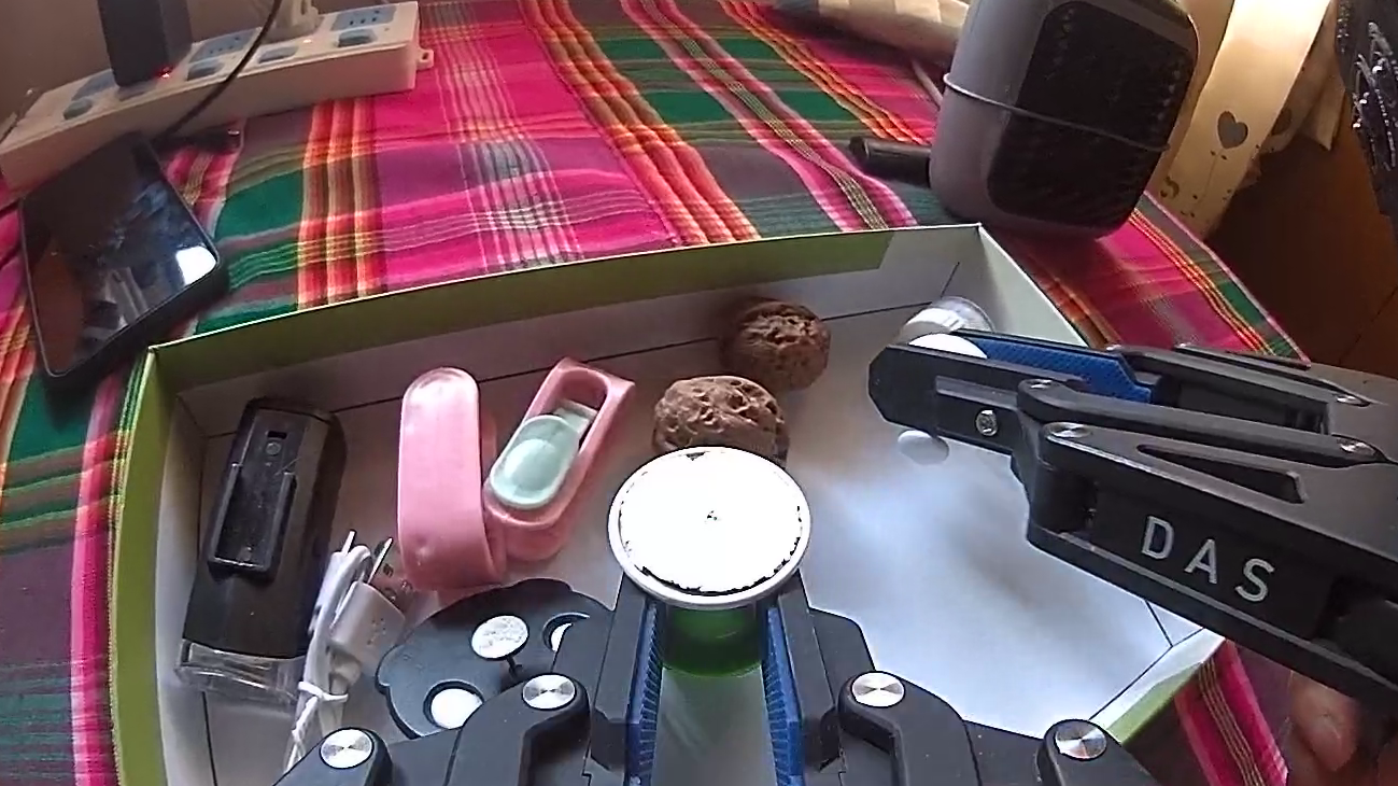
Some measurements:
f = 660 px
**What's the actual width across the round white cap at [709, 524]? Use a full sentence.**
Side to side, the width of the round white cap at [709, 524] is about 34 mm.

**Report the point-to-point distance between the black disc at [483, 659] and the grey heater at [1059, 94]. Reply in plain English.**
Straight-line distance, the black disc at [483, 659] to the grey heater at [1059, 94]: 262 mm.

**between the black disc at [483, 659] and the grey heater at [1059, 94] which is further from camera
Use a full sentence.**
Out of the black disc at [483, 659] and the grey heater at [1059, 94], the one further from the camera is the grey heater.

